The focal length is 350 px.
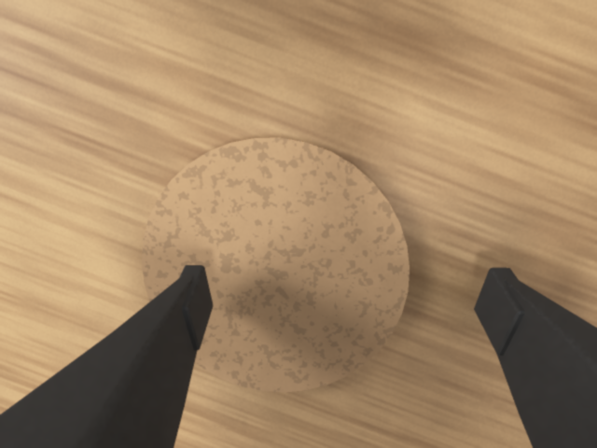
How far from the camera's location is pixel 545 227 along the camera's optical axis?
104 mm

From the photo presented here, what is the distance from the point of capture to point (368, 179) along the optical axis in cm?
10.1

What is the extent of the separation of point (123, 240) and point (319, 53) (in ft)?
0.284

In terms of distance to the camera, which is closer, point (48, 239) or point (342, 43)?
point (342, 43)

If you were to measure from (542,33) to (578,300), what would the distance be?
8.0 cm

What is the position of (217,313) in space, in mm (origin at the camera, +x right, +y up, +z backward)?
(-27, -30, -116)

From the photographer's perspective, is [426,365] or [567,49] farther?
[426,365]

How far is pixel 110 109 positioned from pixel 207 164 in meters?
0.036

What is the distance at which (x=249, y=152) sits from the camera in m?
0.102

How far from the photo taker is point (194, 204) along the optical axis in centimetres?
10.8

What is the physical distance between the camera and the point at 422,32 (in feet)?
0.311

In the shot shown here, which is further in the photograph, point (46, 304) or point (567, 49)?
point (46, 304)

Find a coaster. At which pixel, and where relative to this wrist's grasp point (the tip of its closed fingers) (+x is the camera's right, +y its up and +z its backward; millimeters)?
[282, 261], offset (-19, 7, -5)

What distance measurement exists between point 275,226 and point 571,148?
0.289 ft

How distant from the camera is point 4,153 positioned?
4.46 inches

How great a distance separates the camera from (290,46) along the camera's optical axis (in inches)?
3.87

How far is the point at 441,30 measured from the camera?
94mm

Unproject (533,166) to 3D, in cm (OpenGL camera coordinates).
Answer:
(6.8, 1.7, -10.0)
